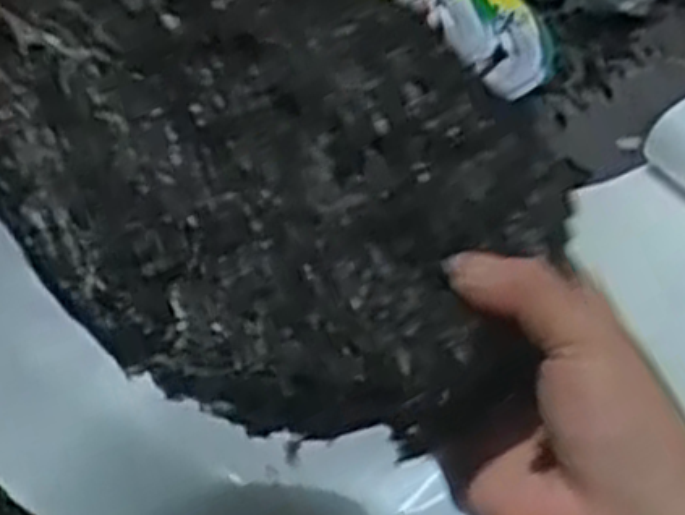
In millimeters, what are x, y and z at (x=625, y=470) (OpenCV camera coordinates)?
(78, 59, 349)

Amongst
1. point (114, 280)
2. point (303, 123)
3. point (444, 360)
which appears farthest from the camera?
point (303, 123)

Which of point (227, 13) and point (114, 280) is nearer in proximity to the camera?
point (114, 280)

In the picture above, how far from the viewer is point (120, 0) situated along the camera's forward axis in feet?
1.300

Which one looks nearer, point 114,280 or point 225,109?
point 114,280

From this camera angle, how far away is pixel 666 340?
2.034 feet

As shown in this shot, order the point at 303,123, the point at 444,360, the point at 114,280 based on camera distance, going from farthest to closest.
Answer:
the point at 303,123
the point at 444,360
the point at 114,280

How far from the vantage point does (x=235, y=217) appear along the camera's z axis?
362 mm

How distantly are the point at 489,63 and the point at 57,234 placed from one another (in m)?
0.397

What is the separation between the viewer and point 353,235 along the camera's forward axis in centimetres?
38.0

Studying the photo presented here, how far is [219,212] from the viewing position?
0.360 metres

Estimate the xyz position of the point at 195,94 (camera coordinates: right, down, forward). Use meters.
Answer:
(-0.046, -0.051, 0.385)

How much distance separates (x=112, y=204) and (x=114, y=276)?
2.5 cm

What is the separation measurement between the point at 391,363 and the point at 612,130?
1.365 ft

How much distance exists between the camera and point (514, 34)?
0.692 metres

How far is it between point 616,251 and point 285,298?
1.081 ft

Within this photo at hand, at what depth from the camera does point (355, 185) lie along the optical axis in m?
0.391

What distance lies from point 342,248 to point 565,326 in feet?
0.227

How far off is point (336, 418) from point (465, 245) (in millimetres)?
85

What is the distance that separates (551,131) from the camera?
2.403 ft

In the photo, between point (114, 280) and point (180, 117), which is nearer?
point (114, 280)

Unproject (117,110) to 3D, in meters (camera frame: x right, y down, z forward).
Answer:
(-0.067, -0.044, 0.366)

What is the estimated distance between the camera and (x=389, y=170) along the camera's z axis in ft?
1.316
